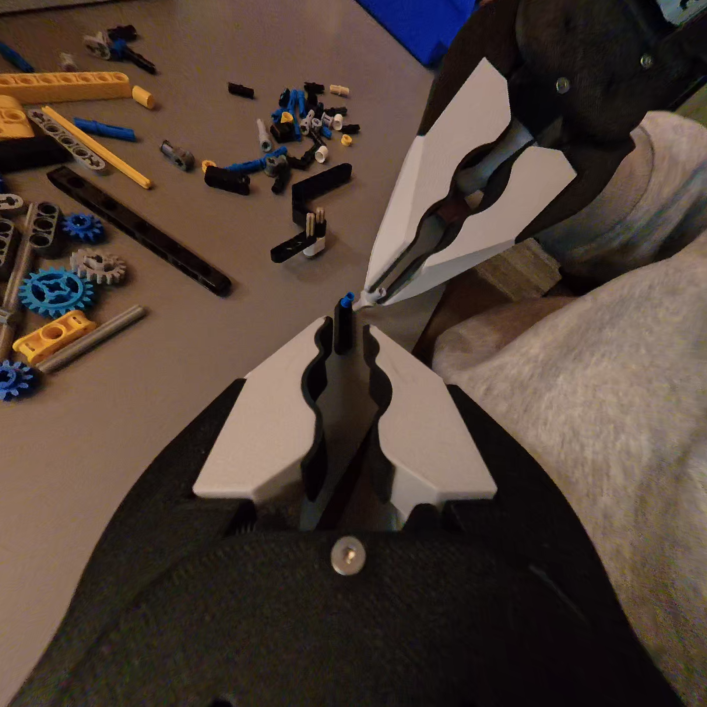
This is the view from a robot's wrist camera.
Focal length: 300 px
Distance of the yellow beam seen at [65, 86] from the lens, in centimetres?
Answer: 14.5 cm
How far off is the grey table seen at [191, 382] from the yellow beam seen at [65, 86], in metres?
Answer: 0.161 m
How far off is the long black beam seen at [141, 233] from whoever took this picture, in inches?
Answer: 5.3 in
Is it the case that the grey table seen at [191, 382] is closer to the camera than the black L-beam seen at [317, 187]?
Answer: Yes
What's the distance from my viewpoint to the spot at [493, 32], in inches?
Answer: 4.7 in
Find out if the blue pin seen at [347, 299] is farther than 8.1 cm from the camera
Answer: Yes
